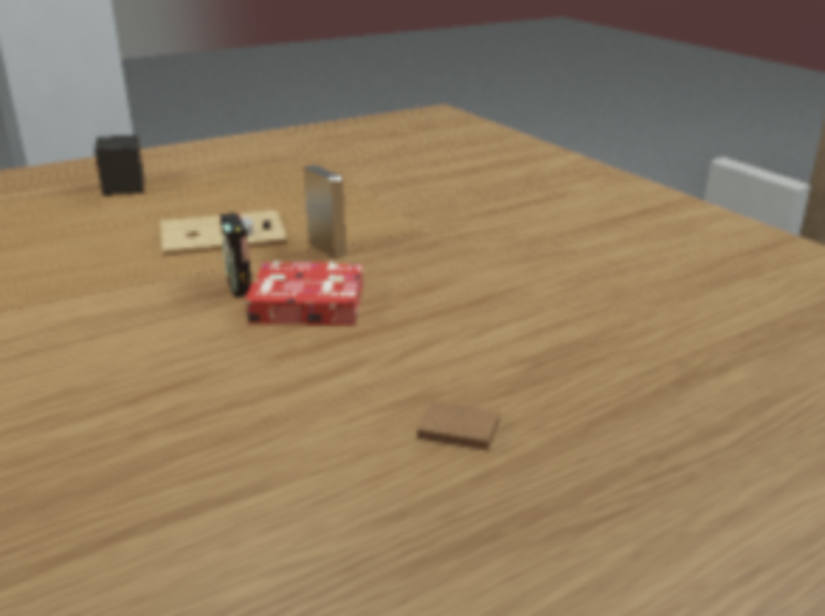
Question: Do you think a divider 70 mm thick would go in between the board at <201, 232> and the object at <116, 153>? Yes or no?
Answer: Yes

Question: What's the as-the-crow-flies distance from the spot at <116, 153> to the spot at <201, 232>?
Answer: Roughly 203 mm

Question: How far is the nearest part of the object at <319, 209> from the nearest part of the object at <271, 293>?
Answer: Roughly 67 mm

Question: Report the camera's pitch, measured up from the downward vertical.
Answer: Roughly 63°

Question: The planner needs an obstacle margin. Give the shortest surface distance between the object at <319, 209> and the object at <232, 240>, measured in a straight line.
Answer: Roughly 97 mm

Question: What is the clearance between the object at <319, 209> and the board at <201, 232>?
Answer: Roughly 24 mm

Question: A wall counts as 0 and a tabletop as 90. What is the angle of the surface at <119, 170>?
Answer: Roughly 0°

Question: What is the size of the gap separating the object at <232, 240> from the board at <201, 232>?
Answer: Roughly 75 mm

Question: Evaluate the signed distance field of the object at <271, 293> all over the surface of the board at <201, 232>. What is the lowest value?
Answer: Roughly 103 mm

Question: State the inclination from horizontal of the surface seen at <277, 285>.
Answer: Roughly 0°

